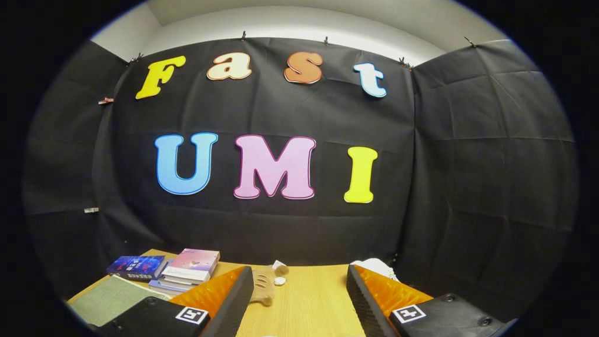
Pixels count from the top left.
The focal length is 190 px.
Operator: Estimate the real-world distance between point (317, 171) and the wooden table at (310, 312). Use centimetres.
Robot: 64.0 centimetres
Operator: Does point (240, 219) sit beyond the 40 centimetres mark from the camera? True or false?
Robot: true
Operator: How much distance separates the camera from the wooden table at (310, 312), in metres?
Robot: 0.401 metres
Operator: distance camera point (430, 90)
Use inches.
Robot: 32.3 inches
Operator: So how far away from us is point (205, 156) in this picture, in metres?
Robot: 0.782 metres
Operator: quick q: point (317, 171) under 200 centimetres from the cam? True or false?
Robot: true
